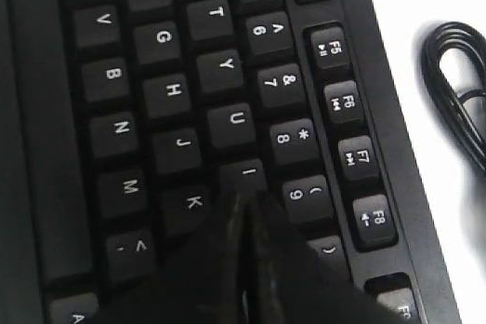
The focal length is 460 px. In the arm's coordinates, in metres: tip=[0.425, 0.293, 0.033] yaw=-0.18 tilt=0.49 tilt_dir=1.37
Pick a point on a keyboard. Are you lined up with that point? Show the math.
Keyboard: pixel (161, 63)
Where the gripper would land: (242, 237)
Gap right in the image ≈ -0.027 m
Gap up in the image ≈ 0.056 m
Image right, in the arm's axes = (cos(yaw), sin(yaw)) = (cos(-0.18), sin(-0.18)) = (0.984, -0.179)
Image up, in the arm's axes = (-sin(yaw), cos(yaw)) = (0.179, 0.984)
Move = gap right × image right + gap up × image up = -0.027 × (0.984, -0.179) + 0.056 × (0.179, 0.984) = (-0.017, 0.060) m
New position = tip + move = (0.425, 0.293) + (-0.017, 0.060) = (0.408, 0.353) m
Length of the move = √((-0.017)² + 0.060²) = 0.062 m
Lined up (within 0.02 m)? 0.062 ≥ 0.02, so no
